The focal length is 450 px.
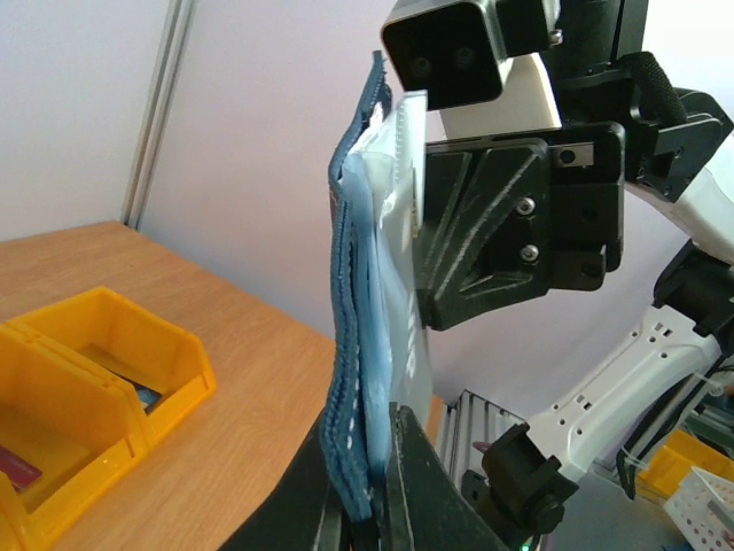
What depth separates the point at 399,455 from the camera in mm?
71

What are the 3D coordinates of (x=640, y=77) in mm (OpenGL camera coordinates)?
(153, 108, -245)

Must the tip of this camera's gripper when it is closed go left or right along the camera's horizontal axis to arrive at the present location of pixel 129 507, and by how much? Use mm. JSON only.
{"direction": "left", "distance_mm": 210}

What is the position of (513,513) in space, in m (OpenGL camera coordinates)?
(0.155, -0.249, -0.460)

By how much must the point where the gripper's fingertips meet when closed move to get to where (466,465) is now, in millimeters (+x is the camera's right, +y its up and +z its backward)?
(146, -241, -541)

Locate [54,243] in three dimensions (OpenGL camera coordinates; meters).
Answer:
(-0.492, 0.045, -0.707)

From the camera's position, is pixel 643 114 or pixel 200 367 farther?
pixel 200 367

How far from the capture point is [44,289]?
23.73 inches

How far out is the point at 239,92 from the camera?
77.4cm

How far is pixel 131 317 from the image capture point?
524 millimetres

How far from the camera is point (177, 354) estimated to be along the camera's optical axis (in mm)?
520

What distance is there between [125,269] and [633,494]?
2.947 feet

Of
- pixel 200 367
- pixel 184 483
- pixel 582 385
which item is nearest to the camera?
pixel 184 483

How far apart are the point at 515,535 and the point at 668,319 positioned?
0.895 ft

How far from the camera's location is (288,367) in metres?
0.672

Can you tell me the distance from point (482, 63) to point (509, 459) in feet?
1.392

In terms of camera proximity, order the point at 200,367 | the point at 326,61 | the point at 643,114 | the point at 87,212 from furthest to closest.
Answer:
the point at 87,212, the point at 326,61, the point at 200,367, the point at 643,114

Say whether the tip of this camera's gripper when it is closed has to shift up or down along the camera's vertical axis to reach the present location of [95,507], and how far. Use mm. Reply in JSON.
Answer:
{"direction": "down", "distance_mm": 170}

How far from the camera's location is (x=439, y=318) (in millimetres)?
145

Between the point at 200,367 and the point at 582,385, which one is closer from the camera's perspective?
the point at 582,385

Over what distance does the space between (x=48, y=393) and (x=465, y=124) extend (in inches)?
17.45

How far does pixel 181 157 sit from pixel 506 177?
79.4 cm

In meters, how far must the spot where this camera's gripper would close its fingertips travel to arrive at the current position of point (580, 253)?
0.136

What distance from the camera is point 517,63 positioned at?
0.578 ft

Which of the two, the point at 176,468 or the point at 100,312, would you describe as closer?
the point at 176,468

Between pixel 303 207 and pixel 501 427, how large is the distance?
51.2 centimetres

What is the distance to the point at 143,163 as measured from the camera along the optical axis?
83.8 centimetres
